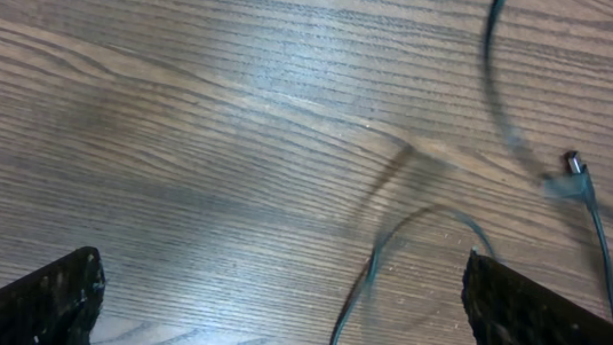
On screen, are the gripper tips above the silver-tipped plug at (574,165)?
No.
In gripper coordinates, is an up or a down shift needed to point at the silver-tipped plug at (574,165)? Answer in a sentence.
Move the gripper down.
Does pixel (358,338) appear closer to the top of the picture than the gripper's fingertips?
No.
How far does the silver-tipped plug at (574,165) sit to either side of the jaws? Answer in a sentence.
My estimate is 215 millimeters to the right.
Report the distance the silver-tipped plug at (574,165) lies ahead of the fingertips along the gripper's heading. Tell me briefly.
170 millimeters.
